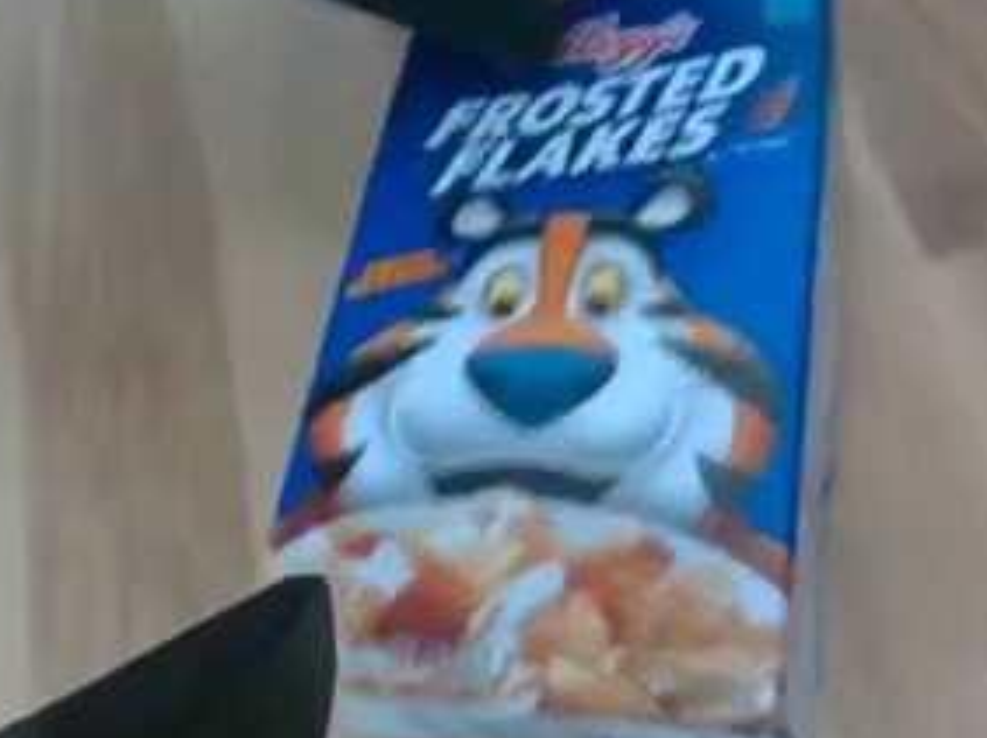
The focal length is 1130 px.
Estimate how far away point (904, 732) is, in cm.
16.8
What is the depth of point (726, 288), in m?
0.16
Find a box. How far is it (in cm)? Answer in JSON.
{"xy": [551, 484], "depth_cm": 15.0}
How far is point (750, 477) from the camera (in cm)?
14.3
